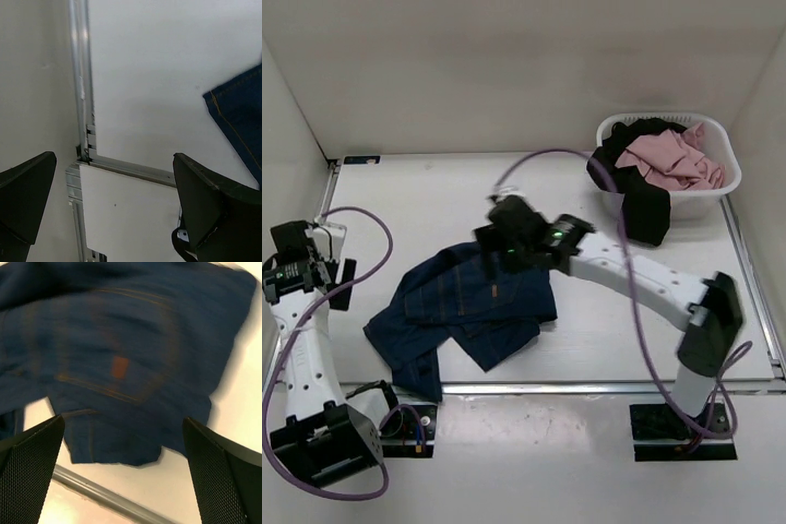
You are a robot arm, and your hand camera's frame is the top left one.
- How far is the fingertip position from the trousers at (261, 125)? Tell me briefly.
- 19.7 cm, roughly.
